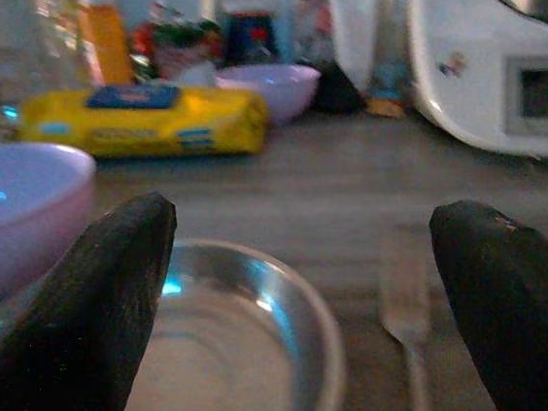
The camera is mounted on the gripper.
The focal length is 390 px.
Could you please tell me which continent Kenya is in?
Kenya is in Africa.
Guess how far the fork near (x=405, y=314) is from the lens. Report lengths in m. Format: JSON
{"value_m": 0.198}
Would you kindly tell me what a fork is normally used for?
A fork is normally used for picking up food and eating it.
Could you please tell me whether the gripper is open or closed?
The gripper is open, with a wide gap between its two dark fingers.
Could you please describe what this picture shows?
A gripper's two dark fingers reach over a wooden-looking surface with a round metal dish, a fork and a purple bowl, while a yellow packet, another purple bowl and a white appliance sit blurred in the background.
